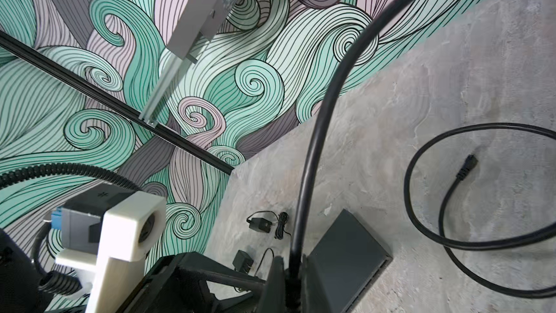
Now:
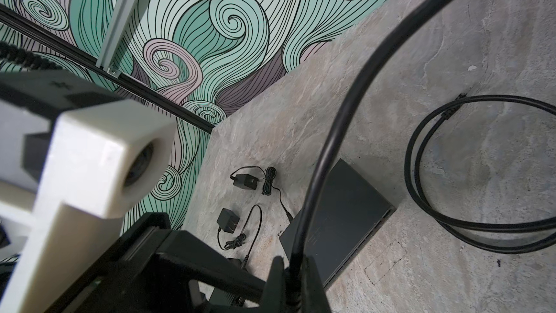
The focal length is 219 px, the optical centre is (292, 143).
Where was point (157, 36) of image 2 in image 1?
[190, 94]
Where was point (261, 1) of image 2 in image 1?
[277, 67]
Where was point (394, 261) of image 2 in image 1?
[391, 310]
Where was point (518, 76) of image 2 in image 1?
[490, 145]
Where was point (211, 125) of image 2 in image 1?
[231, 167]
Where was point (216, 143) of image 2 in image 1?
[234, 185]
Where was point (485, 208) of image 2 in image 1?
[466, 262]
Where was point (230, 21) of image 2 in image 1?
[251, 83]
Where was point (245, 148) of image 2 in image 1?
[261, 191]
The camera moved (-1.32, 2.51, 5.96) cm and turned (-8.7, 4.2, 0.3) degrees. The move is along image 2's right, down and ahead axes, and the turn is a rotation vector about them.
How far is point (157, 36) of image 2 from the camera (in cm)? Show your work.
Match in image 1: (190, 94)
Lens distortion: small, but non-square pixels can throw off triangulation
Estimated depth ≈ 61.7 cm
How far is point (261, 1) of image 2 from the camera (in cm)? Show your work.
Match in image 1: (277, 67)
Lens distortion: small, but non-square pixels can throw off triangulation
Estimated depth ≈ 52.0 cm
